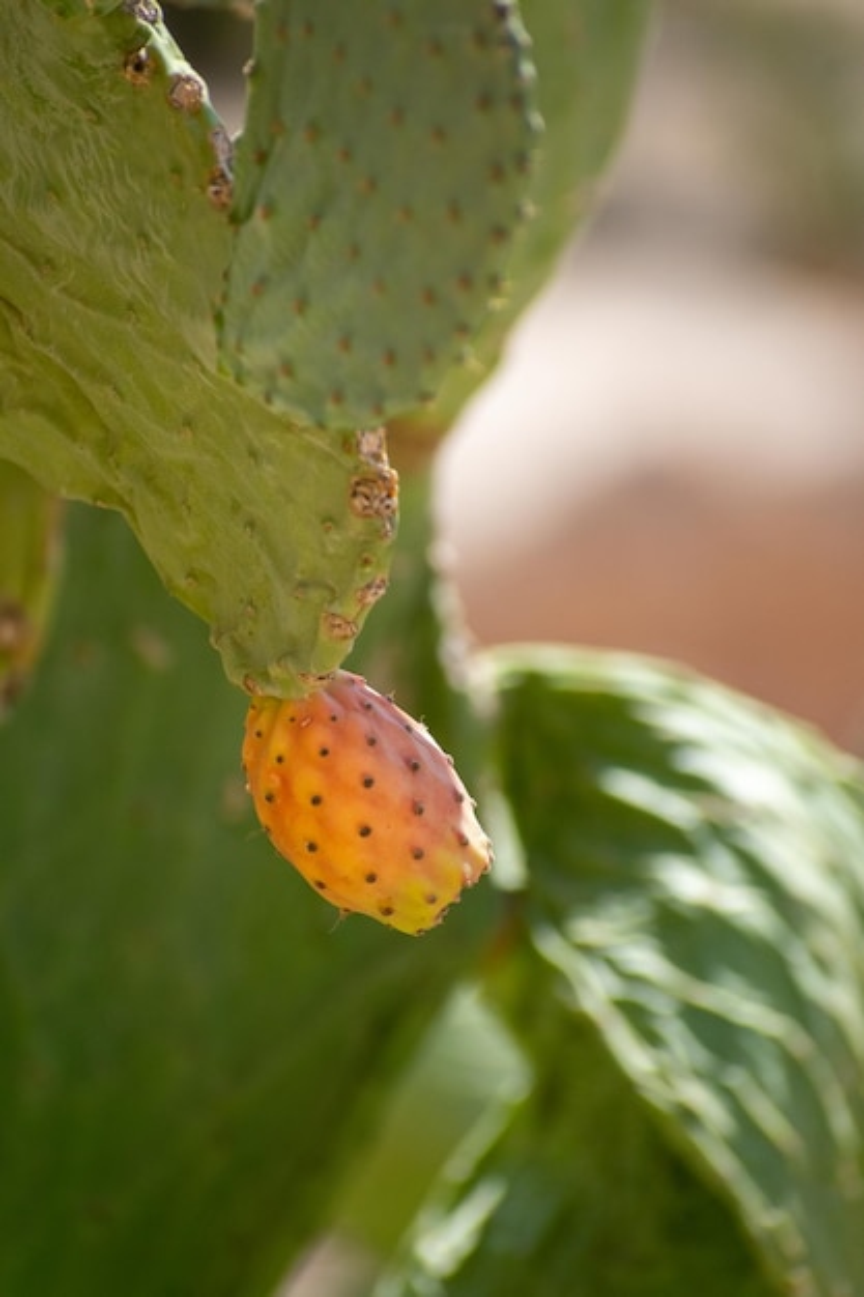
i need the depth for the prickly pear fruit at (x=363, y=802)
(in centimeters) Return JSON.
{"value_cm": 83.6}

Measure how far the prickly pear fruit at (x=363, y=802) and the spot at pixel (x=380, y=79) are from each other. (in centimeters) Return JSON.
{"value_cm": 18.3}

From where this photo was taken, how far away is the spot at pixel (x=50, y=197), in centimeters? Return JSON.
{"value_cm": 88.1}

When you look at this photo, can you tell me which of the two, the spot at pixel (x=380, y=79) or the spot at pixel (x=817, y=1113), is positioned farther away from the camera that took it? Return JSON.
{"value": "spot at pixel (x=817, y=1113)"}

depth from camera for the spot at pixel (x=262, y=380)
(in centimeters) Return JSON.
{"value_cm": 82.3}

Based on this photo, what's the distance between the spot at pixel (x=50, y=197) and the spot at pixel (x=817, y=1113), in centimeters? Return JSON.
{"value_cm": 52.0}

